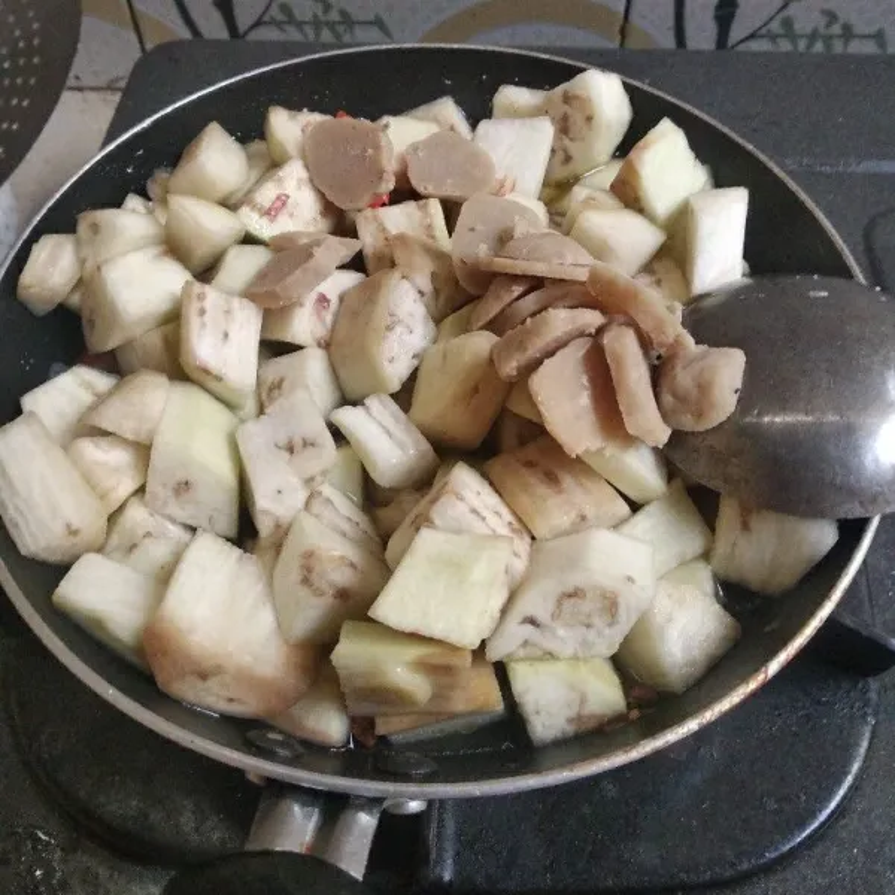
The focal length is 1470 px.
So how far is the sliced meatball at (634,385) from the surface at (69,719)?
The distance is about 7.4 in.
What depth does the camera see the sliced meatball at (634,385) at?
The sliced meatball at (634,385) sits about 15.1 in away.
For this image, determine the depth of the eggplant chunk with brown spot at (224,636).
The eggplant chunk with brown spot at (224,636) sits about 15.2 in away.
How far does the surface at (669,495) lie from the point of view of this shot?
It's about 16.3 in away.
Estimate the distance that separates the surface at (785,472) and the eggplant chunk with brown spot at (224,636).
Roughly 6.2 in in a straight line.
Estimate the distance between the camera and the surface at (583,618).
15.3 in from the camera.
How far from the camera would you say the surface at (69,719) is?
It's about 16.6 in away.
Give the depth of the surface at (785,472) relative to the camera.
Maybe 15.6 in.
